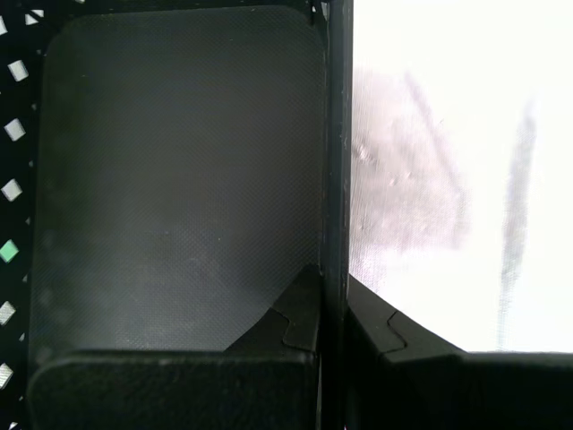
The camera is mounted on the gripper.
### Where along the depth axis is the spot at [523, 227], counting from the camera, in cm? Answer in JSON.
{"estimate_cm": 14.9}

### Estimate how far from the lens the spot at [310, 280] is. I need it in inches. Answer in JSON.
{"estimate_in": 3.6}

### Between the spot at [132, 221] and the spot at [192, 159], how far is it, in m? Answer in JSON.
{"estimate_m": 0.037}

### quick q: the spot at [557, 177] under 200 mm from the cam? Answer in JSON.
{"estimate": true}

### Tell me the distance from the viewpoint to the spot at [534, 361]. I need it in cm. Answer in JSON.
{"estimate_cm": 3.4}

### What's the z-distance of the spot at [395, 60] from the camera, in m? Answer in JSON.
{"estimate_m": 0.154}

